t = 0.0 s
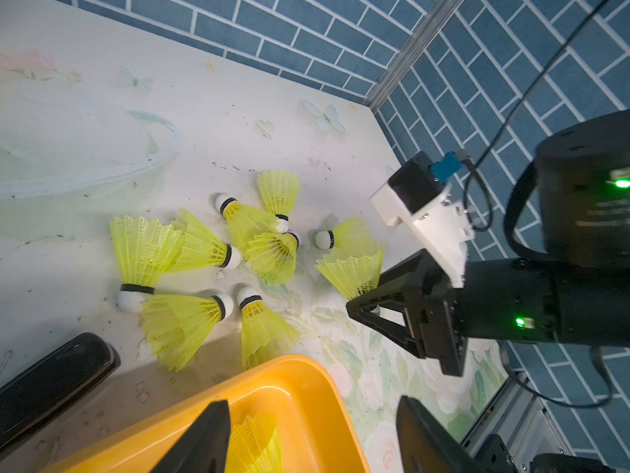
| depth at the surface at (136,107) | 13.9 inches |
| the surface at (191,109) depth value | 15.8 inches |
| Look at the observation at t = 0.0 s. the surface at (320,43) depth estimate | 22.5 inches |
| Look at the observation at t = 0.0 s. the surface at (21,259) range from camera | 8.6 inches |
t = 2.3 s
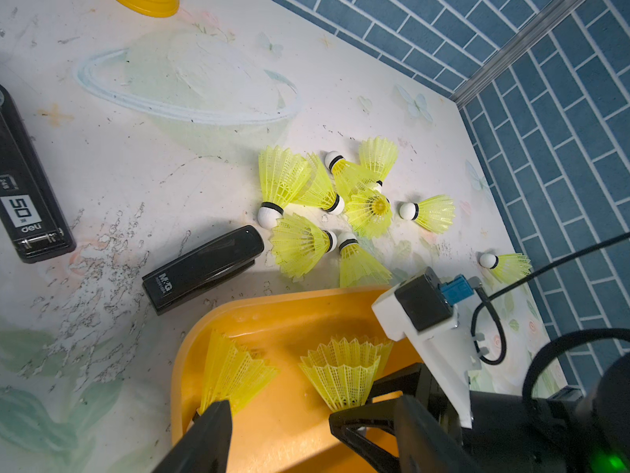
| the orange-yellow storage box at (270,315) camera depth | 9.2 inches |
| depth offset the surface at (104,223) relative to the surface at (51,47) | -1.4 inches |
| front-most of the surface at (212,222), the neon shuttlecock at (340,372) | the neon shuttlecock at (340,372) |
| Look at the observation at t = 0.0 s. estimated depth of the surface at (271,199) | 14.3 inches |
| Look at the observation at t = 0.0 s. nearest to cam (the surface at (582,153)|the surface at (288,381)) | the surface at (582,153) |
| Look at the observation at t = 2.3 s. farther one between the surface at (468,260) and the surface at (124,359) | the surface at (468,260) |
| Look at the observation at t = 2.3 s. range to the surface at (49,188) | 8.4 inches |
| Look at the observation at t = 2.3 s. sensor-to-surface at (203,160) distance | 11.8 inches |
